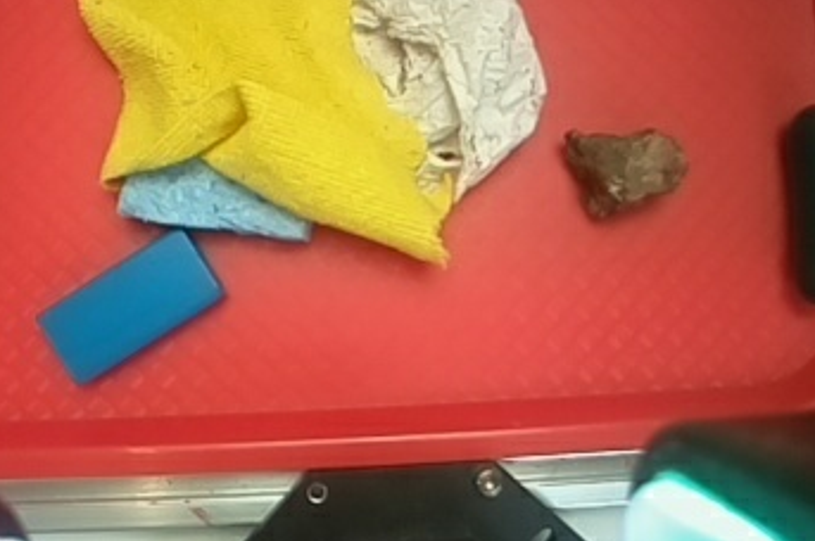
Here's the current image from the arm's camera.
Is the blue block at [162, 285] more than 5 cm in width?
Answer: No
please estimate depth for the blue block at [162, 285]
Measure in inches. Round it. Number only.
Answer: 11
